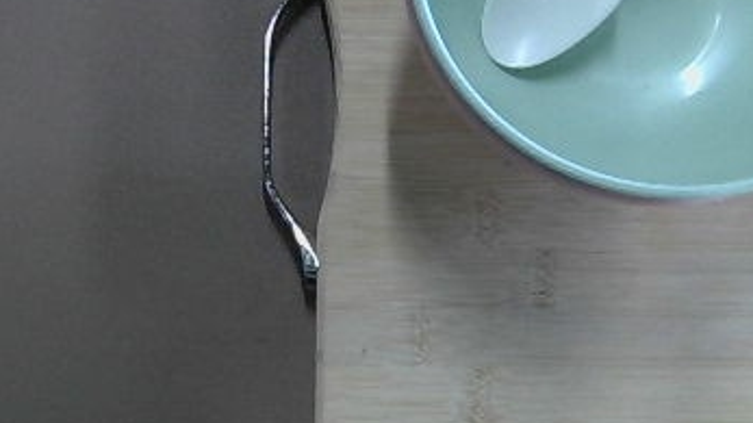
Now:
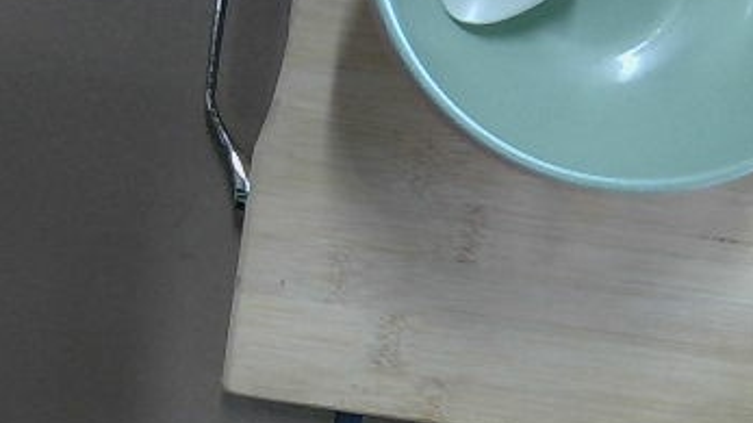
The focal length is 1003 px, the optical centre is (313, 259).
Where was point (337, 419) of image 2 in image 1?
out of view
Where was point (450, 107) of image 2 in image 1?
[520, 139]
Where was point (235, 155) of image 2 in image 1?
[299, 231]
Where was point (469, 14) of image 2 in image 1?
[516, 58]
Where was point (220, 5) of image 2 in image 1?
[267, 89]
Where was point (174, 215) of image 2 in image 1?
[246, 300]
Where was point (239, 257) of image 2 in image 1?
[317, 331]
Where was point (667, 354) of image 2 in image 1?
out of view
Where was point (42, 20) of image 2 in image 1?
[96, 128]
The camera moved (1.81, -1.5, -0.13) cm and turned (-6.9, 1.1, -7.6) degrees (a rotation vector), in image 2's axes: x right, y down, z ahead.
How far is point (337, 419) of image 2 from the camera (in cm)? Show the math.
Match in image 1: out of view, so can't triangulate
Estimated depth ~ 33.5 cm
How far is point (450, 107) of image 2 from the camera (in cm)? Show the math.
Match in image 1: (520, 139)
Lens distortion: small
With the camera's turn undone = (520, 139) rotated by (6.9, -1.1, 7.6) degrees = (526, 43)
Parallax in x = 526 - 450 = 76 px
Pixels from centre = 526 - 313 = 213 px
Depth = (focal length * move right - pixels from centre * move ahead) / parallax = (1003 * 1.81 - 213 * (-0.13)) / 76 = (1815.43 - (-27.69)) / 76 = 1843.12 / 76 = 24.3 cm
